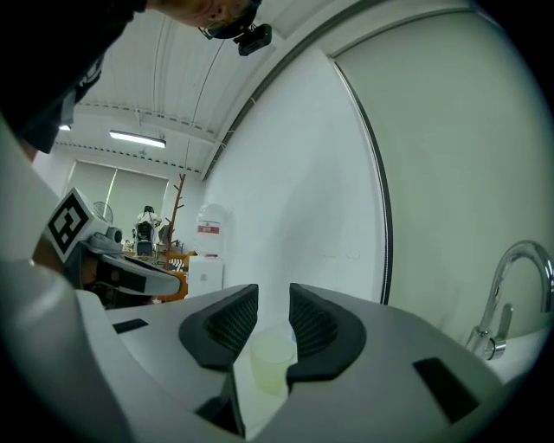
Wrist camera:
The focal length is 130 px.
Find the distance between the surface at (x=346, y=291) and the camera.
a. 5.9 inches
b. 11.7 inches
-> b
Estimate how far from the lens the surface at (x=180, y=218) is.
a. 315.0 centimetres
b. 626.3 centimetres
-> a
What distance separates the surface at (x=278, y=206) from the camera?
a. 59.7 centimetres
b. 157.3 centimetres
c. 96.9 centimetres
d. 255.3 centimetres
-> a
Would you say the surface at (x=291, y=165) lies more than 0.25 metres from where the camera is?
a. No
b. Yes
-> b
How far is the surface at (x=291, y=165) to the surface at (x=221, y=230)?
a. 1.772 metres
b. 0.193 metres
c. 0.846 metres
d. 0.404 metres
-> c
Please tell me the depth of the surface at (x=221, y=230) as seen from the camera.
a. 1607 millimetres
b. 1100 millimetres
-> b
